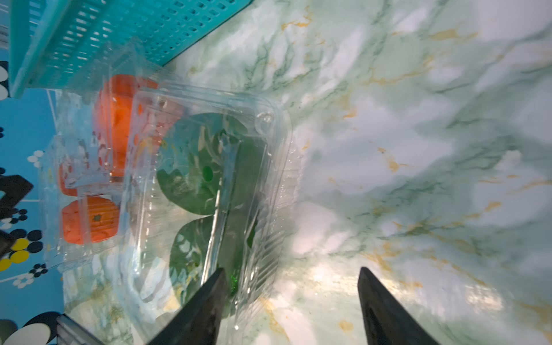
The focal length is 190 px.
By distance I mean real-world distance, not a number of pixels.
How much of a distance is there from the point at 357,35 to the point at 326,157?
0.267 feet

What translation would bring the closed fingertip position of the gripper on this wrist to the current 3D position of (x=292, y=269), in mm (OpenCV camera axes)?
(4, 25, 60)

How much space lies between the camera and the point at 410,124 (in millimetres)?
118

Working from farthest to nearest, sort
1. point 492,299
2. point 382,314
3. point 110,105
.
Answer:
point 110,105 > point 492,299 > point 382,314

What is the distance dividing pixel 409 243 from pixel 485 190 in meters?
0.05

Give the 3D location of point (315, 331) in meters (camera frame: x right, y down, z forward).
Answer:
(0.022, 0.113, 0.144)

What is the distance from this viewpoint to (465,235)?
0.10 meters

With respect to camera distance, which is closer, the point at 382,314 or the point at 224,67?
the point at 382,314

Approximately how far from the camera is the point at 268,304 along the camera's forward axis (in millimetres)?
164

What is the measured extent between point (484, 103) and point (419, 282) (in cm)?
10.0

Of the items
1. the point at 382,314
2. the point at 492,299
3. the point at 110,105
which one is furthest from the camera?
the point at 110,105

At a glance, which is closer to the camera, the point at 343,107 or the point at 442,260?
the point at 442,260

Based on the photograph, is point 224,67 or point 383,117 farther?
point 224,67

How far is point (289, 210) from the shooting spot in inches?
6.18

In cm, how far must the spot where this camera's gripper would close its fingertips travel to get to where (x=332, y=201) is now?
6.3

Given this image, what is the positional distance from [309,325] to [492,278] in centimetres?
11.6

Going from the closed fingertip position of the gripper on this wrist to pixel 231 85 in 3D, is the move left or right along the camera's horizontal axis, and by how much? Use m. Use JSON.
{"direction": "left", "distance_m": 0.055}

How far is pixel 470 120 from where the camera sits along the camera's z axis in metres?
0.10

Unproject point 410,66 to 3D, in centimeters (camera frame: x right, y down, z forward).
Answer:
(7.6, -5.9, 11.9)

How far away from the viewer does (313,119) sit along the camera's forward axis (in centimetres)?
14.9

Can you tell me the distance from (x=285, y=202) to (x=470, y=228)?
0.11 metres

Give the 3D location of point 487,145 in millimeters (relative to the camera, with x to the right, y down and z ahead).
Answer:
(106, -11, 102)

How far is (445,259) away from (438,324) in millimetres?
35

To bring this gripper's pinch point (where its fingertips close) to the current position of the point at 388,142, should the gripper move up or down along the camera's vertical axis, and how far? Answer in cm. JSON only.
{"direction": "up", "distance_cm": 6.6}

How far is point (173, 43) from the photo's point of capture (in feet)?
0.69

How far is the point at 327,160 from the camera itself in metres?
0.14

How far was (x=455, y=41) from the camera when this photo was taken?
0.11 metres
